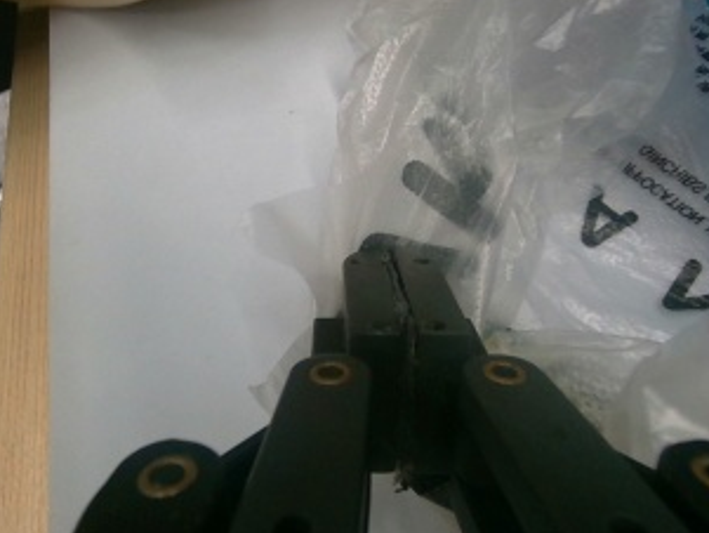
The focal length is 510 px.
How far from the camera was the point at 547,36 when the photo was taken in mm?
126

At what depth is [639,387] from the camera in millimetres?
84

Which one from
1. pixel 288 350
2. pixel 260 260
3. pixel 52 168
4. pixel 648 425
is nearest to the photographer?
pixel 648 425

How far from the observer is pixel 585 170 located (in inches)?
4.09

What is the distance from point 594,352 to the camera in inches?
3.41

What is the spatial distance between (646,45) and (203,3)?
0.145 m

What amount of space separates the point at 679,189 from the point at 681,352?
0.133 ft

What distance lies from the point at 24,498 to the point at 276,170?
97 mm

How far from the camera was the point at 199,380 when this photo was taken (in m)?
0.116

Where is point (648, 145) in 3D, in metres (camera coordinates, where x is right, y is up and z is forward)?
(0.061, 0.025, 0.107)

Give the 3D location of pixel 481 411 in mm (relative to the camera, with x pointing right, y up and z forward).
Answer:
(16, -18, 65)

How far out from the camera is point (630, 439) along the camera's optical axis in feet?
0.270

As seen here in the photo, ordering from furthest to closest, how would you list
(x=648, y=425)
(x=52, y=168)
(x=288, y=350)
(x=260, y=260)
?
(x=52, y=168), (x=260, y=260), (x=288, y=350), (x=648, y=425)

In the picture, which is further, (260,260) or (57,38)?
(57,38)

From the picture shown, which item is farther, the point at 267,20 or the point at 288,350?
the point at 267,20

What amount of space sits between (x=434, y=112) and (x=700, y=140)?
65mm

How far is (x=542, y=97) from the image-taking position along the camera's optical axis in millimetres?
117

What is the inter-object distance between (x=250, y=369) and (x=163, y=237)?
47 millimetres

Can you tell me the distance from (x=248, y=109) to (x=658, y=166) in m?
0.112

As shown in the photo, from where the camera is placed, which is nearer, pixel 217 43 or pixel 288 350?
pixel 288 350

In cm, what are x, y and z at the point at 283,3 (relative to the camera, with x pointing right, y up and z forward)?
(-2.5, 9.2, 17.6)

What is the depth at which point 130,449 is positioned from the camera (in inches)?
4.35

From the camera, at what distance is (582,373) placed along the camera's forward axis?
8.6 cm
